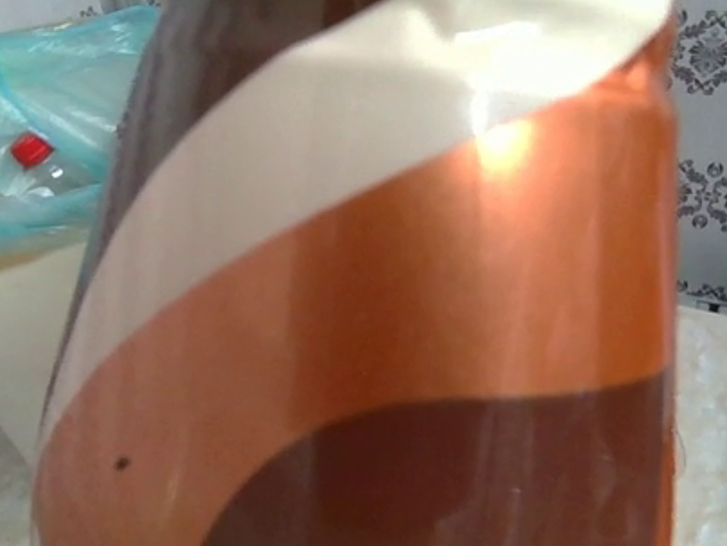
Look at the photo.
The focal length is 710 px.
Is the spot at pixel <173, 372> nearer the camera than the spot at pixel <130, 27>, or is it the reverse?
spot at pixel <173, 372>
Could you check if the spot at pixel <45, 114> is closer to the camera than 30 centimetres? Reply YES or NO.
NO
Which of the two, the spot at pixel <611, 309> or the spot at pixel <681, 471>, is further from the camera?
spot at pixel <681, 471>
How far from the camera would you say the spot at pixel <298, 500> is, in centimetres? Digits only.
4.8
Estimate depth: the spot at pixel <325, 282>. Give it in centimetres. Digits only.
4.9
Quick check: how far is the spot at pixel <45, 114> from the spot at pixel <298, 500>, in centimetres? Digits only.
54.2
